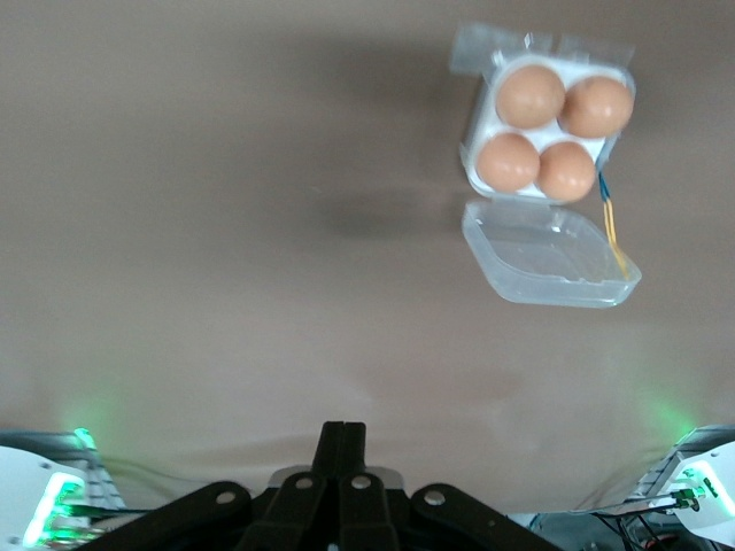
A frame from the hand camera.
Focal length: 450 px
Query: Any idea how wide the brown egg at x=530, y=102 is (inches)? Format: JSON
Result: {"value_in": 1.8}
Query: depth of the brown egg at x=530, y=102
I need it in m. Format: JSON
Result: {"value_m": 0.295}
